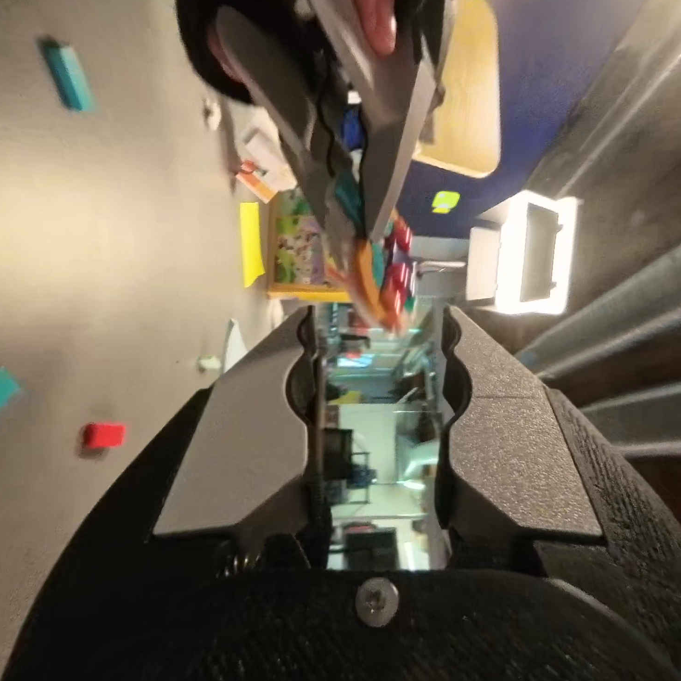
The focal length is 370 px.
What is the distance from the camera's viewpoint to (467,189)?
2123 millimetres

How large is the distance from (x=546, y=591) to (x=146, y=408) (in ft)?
0.573

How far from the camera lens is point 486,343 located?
0.348 ft

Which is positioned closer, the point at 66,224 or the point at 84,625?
the point at 84,625

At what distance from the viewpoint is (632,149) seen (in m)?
2.744

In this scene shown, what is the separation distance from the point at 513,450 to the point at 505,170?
2314 millimetres

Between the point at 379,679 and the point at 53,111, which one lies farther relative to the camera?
the point at 53,111

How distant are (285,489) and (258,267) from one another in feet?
1.266

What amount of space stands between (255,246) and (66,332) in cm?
30.5

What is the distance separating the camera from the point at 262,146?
31.4cm

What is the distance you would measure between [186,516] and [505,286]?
35.41 inches

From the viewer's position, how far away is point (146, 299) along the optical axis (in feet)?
0.586

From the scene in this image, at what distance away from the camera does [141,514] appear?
0.228 feet

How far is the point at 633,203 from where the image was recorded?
2.817 meters

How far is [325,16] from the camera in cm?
10.3

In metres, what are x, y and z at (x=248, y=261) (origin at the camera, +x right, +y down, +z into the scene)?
(-0.087, -0.078, 0.379)

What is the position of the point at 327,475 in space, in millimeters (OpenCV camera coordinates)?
(-85, 1156, 3226)

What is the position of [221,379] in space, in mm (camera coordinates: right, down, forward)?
(-30, 10, 100)

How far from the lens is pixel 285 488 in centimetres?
7.1

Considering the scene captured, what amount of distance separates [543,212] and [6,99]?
70.3 cm
